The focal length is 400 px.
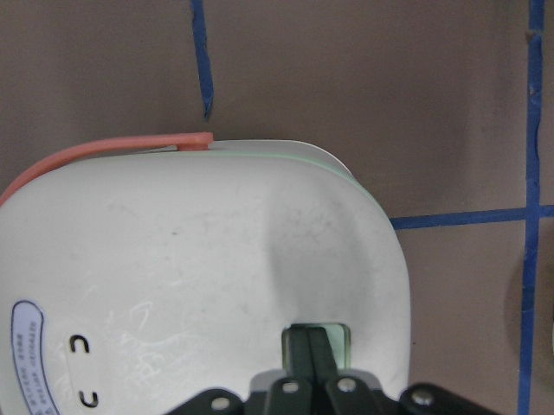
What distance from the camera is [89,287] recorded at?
15.1 centimetres

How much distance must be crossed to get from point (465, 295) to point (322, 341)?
0.764ft

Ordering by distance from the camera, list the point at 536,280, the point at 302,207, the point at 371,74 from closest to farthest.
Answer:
the point at 302,207 → the point at 371,74 → the point at 536,280

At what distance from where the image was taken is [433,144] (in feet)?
1.006

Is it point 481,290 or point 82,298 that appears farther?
point 481,290

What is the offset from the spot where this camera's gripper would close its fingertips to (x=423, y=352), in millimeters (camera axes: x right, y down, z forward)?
(112, 68, 187)

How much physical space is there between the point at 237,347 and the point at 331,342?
0.035m

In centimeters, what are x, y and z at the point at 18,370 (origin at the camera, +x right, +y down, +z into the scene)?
(-11.0, 6.9, 16.5)

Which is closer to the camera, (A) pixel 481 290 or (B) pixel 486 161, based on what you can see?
(B) pixel 486 161

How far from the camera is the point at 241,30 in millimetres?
300

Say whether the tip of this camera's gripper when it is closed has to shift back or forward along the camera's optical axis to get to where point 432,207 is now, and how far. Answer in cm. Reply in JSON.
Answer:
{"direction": "forward", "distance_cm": 15.8}

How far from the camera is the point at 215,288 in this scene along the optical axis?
5.78 inches

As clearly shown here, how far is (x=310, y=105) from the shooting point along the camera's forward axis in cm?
30.8

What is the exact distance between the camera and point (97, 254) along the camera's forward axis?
0.150 meters

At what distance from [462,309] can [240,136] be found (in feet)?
0.766

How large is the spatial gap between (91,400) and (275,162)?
122 millimetres

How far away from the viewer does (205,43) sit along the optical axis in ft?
0.999

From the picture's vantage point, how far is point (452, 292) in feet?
1.090

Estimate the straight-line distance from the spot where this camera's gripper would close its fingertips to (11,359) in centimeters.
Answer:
12.3

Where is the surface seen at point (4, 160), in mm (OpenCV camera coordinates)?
(-238, -38, 341)

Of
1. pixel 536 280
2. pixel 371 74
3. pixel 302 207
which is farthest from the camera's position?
pixel 536 280

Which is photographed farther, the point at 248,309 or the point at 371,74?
the point at 371,74

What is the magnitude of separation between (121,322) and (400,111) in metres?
0.243

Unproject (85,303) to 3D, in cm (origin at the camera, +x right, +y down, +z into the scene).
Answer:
(-7.5, 3.7, 15.2)

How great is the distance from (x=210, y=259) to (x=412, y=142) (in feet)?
0.710

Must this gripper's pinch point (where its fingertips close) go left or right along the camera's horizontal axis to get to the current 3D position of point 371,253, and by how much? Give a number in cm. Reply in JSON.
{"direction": "right", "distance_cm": 2.2}

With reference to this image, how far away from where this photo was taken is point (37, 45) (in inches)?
12.43
